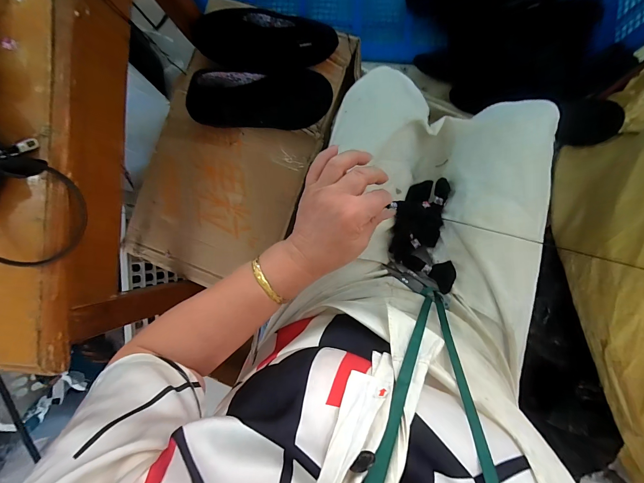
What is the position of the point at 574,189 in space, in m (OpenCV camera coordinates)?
(0.564, -0.116, 0.682)

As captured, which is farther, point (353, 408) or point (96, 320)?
point (96, 320)

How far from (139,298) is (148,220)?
18.3cm

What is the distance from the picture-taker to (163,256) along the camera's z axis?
605 mm

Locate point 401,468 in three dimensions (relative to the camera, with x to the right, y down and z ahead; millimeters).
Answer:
(44, 127, 171)

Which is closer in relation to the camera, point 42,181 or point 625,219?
point 42,181

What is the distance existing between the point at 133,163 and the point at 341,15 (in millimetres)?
679

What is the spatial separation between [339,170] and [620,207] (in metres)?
0.576

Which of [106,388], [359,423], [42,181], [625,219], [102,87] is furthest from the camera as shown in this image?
[625,219]

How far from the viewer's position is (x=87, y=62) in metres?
0.355

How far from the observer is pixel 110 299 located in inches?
16.89

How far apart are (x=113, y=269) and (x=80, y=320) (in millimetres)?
83

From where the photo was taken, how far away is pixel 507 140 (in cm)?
39.7

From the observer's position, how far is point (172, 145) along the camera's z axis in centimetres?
59.8

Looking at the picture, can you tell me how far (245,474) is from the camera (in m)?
0.163

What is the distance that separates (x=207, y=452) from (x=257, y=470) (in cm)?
2.9

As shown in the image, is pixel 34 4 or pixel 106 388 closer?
pixel 106 388

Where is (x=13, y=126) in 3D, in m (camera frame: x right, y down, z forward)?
(-0.331, -0.124, 0.328)

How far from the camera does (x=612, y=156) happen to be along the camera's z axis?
0.661 m

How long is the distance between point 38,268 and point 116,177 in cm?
15.3

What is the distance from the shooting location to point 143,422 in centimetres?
20.6

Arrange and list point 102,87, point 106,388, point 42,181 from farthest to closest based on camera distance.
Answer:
1. point 102,87
2. point 42,181
3. point 106,388

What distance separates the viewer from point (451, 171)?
45.1cm
